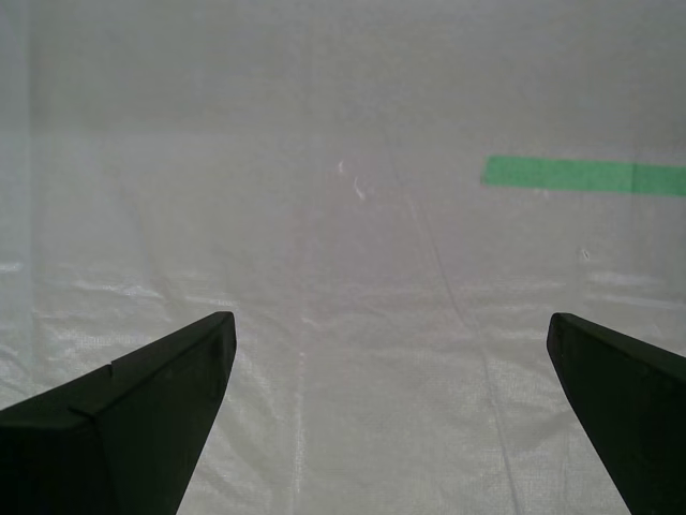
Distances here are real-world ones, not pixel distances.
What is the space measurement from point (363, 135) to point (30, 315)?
24.4cm

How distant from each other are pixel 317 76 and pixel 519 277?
0.586ft

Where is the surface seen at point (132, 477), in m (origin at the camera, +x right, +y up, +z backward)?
(-0.035, -0.034, -0.065)

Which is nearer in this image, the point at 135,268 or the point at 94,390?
the point at 94,390

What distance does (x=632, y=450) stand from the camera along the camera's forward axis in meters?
0.078

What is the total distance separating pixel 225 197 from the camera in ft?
0.863

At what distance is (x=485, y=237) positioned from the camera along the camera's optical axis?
26.4 centimetres

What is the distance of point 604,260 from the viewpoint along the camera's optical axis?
0.265 metres

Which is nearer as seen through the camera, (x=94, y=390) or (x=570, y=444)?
(x=94, y=390)

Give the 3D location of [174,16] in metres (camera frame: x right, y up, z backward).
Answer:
(-0.112, 0.153, -0.259)

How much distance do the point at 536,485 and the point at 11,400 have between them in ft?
1.141

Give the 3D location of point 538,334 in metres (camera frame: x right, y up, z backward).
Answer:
(0.119, -0.047, -0.267)

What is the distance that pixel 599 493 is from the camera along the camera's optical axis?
0.894 ft

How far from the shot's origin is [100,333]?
0.268 metres

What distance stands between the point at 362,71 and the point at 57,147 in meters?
0.200

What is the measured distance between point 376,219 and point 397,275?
0.037m

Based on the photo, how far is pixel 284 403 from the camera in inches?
10.58

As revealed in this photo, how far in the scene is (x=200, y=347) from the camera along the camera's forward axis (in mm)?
86

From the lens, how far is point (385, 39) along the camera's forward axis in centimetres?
25.8

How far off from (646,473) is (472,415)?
20.5 cm
